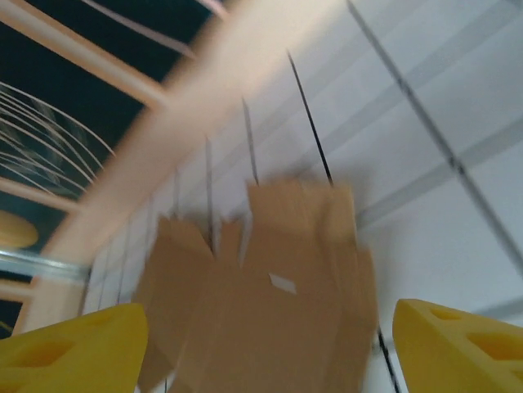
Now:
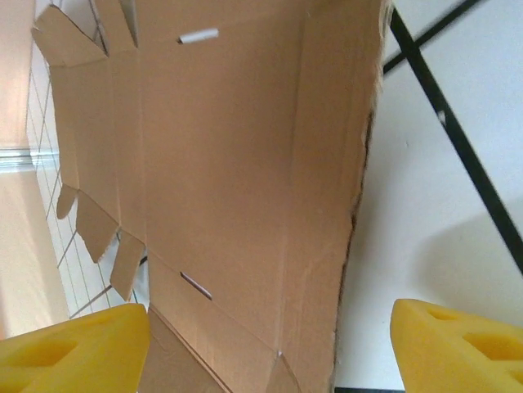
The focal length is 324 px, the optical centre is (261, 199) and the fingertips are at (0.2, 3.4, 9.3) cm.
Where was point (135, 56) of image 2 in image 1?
[235, 271]
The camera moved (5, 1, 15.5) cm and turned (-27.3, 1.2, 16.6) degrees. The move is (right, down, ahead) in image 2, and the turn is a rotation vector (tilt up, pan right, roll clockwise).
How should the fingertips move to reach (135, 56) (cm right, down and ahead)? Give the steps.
Same point in image 1: (235, 271)
Lens distortion: small
Without the rotation = (235, 271) rotated by (27.3, -1.2, -16.6) degrees = (227, 121)
Disparity in x = 227 - 135 = 92 px
Pixels from centre = 227 - 261 = -34 px
Depth = (focal length × move right - pixels from centre × move ahead) / disparity = (324 × 5 - (-34) × 15.5) / 92 = (1620 - (-527)) / 92 = 2147 / 92 = 23.3 cm
Right of the camera = (x - centre x) × depth / focal length = (135 - 261) × 23.3 / 324 = -9.1 cm
Down from the camera = (y - centre y) × depth / focal length = (56 - 199) × 23.3 / 324 = -10.3 cm
From the fingertips = (right, down, depth) - fingertips = (-9.1, -10.3, 23.3) - (0.2, 3.4, 9.3) = (-9.3, -13.7, 14.0) cm
Between the fingers? no
